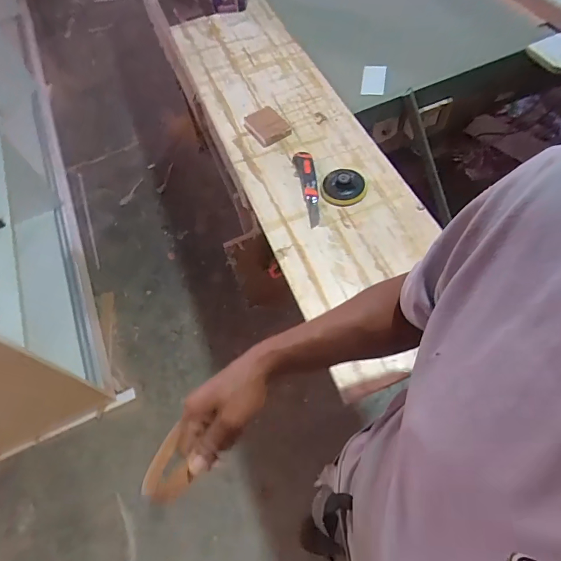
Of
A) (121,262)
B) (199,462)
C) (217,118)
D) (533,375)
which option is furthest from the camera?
(121,262)

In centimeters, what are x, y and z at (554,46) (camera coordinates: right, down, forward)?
(74.3, -63.4, 108.9)

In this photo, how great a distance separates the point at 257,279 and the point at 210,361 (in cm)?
42.3

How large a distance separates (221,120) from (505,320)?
0.933 m

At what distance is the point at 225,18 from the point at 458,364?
1.325 meters

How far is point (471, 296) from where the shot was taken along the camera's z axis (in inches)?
10.85

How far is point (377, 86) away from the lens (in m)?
1.177

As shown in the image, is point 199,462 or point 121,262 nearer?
point 199,462

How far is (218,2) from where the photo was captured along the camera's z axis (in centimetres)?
123.8

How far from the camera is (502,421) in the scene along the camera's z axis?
23.8cm

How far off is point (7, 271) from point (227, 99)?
999 millimetres

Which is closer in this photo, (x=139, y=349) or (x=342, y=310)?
(x=342, y=310)

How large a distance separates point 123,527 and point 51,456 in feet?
1.213

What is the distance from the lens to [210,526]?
4.335 feet

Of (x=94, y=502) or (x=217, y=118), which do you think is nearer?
(x=217, y=118)

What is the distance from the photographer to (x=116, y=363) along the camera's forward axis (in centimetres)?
158.6

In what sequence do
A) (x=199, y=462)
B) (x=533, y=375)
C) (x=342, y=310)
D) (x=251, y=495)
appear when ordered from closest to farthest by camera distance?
(x=533, y=375), (x=199, y=462), (x=342, y=310), (x=251, y=495)

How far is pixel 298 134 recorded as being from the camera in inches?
37.45

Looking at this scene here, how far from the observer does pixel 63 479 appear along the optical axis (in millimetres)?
1410

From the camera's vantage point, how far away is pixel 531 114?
171.4 cm

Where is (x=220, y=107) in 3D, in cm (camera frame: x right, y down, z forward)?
(-15.4, -44.6, 103.8)

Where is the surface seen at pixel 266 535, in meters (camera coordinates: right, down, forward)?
(-0.045, 0.835, 1.317)

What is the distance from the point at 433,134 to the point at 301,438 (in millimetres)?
1057
